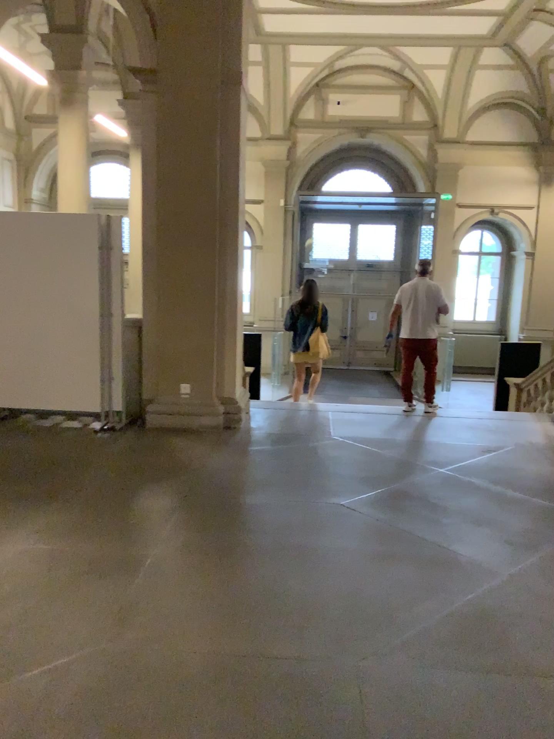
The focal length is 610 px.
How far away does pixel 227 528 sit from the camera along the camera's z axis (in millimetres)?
3572

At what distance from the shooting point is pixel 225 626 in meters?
2.60

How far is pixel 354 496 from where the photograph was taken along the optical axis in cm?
414

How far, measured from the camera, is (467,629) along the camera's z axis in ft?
8.65

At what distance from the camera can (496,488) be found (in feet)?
14.2

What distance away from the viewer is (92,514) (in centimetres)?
370

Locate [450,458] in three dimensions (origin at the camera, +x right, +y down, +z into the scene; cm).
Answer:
(140, 74, 499)

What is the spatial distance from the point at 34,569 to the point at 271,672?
4.56ft

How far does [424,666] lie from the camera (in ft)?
7.79

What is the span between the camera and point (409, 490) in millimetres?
4270

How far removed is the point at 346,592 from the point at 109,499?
1.75 metres

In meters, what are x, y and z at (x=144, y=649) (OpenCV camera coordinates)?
(-0.53, 1.12, 2.43)

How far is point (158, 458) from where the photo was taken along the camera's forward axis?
480 centimetres

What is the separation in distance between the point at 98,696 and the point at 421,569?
5.56 feet

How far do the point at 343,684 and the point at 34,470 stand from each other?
2.92m

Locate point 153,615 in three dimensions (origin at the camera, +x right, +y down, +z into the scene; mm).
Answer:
(-543, 1073, 2662)
